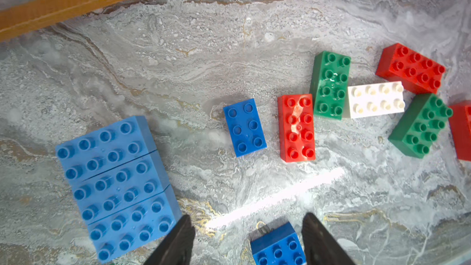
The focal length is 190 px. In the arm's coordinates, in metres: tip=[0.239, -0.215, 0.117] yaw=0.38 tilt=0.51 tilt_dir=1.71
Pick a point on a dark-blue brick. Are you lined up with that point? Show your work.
Dark-blue brick: pixel (277, 252)
Where the gripper would land: (235, 169)
Error right in the image ≈ 0.039 m
Error up in the image ≈ -0.074 m
Image right, in the arm's axes = (cos(yaw), sin(yaw)) = (cos(0.38), sin(0.38)) = (0.929, 0.371)
Image up, in the arm's axes = (-sin(yaw), cos(yaw)) = (-0.371, 0.929)
Move = error right · image right + error up · image up = 0.039 · (0.929, 0.371) + (-0.074) · (-0.371, 0.929) = (0.064, -0.054) m
Goal = tip + move = (0.239, -0.215) + (0.064, -0.054) = (0.303, -0.269) m
Length of the move = √(0.064² + (-0.054)²) = 0.084 m
Lined up (within 0.02 m)? 0.084 ≥ 0.02, so no
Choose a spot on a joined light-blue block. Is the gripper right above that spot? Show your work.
Joined light-blue block: pixel (116, 185)
Where the gripper would land: (235, 169)
Error right in the image ≈ -0.098 m
Error up in the image ≈ -0.001 m
Image right, in the arm's axes = (cos(yaw), sin(yaw)) = (cos(0.38), sin(0.38)) = (0.929, 0.371)
Image up, in the arm's axes = (-sin(yaw), cos(yaw)) = (-0.371, 0.929)
Move = error right · image right + error up · image up = -0.098 · (0.929, 0.371) + (-0.001) · (-0.371, 0.929) = (-0.091, -0.037) m
Goal = tip + move = (0.239, -0.215) + (-0.091, -0.037) = (0.148, -0.252) m
Length of the move = √((-0.091)² + (-0.037)²) = 0.098 m
Lined up (within 0.02 m)? 0.098 ≥ 0.02, so no
